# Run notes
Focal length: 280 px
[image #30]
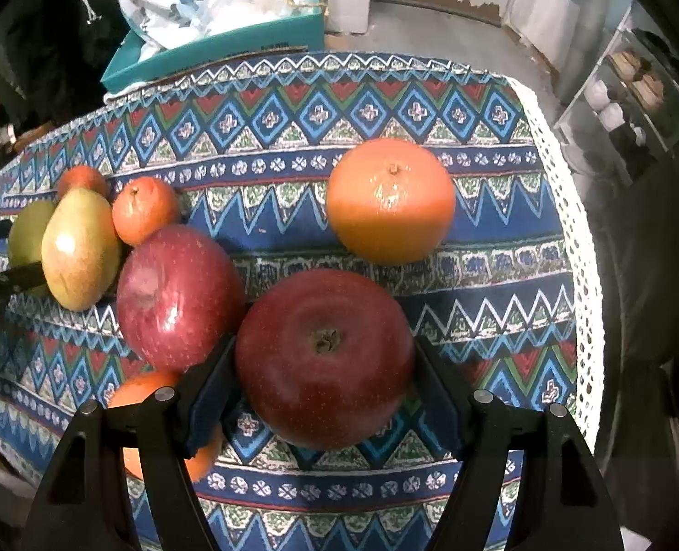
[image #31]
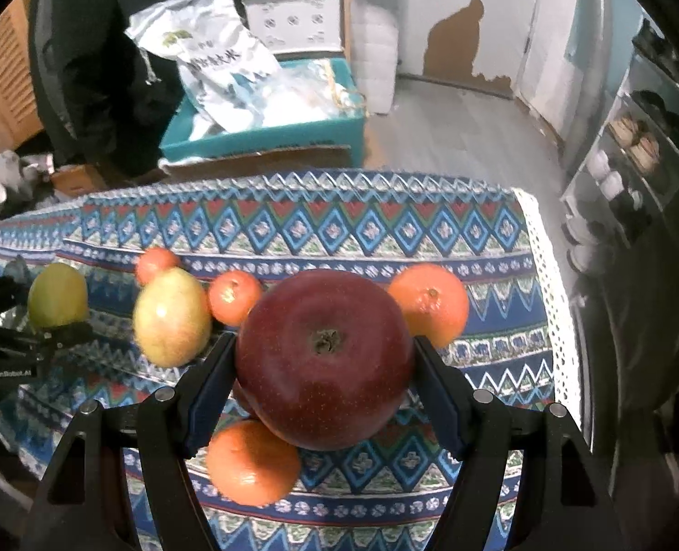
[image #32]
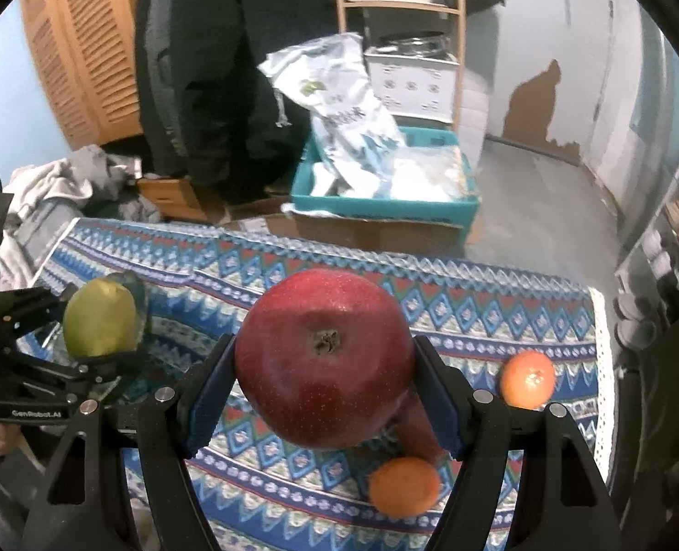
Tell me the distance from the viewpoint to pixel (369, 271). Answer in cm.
About 34.6 centimetres from the camera.

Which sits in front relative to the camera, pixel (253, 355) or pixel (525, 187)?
Pixel (253, 355), I think.

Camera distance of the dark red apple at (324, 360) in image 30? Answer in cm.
7.9 centimetres from the camera.

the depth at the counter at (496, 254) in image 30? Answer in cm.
The counter at (496, 254) in image 30 sits about 15.2 centimetres away.

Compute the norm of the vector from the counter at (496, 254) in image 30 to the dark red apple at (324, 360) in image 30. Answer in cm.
12.8 centimetres or so.

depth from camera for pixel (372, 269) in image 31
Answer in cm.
25.4 centimetres or so.

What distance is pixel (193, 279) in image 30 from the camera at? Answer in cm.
Close to 10.3 centimetres.

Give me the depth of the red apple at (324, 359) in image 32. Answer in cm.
Roughly 7.8 centimetres from the viewpoint.

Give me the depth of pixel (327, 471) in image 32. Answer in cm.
It's 23.4 centimetres away.

